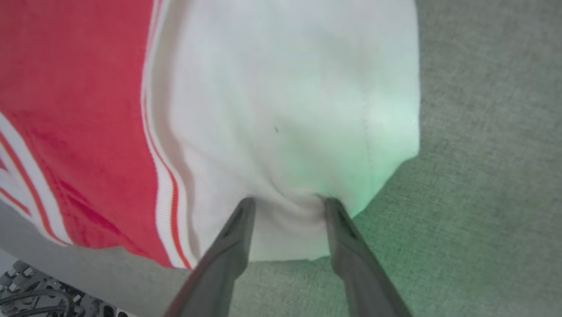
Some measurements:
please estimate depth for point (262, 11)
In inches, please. Approx. 3.3 inches.
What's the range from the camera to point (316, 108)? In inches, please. Approx. 3.4 inches.
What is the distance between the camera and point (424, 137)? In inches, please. Approx. 3.2 inches.
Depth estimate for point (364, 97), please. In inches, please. Approx. 3.3 inches.
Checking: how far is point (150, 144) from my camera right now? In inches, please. Approx. 4.1 inches.
